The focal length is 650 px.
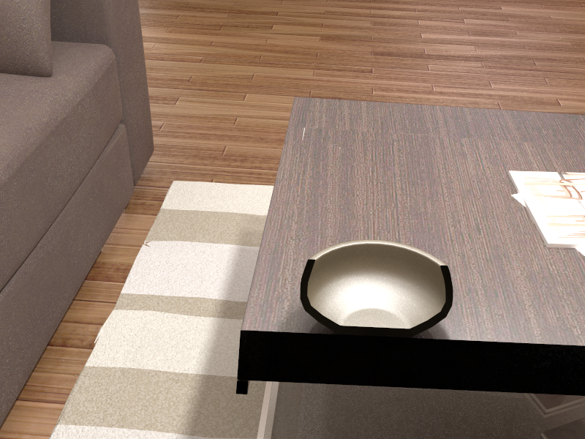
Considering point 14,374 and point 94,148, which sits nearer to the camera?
point 14,374

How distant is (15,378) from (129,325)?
1.10 ft

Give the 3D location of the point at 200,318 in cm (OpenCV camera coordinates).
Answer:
(-24, 26, 170)

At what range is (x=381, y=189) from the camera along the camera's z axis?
1.18 metres

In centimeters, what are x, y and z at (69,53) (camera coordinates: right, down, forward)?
(-59, -44, 175)

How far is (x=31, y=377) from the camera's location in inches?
60.1

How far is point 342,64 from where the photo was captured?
330cm

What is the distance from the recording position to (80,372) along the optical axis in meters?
1.54

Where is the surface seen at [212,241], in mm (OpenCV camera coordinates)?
(-243, 68, 1978)

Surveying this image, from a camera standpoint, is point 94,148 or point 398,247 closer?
point 398,247

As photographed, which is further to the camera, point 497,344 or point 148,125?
point 148,125

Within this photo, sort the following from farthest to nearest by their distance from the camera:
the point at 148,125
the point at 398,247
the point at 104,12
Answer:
1. the point at 148,125
2. the point at 104,12
3. the point at 398,247

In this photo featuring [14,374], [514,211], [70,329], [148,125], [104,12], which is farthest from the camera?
[148,125]

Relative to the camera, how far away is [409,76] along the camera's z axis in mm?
3178

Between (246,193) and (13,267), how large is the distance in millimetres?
993

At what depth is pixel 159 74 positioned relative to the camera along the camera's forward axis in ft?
10.2

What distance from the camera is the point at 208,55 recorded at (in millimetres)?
3342

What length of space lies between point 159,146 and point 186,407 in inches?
50.6

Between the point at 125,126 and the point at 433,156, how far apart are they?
1.06m

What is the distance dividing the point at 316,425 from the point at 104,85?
112 cm

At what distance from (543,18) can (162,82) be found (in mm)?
2502

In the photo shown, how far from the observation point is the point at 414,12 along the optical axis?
409 centimetres

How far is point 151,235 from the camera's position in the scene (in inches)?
79.1
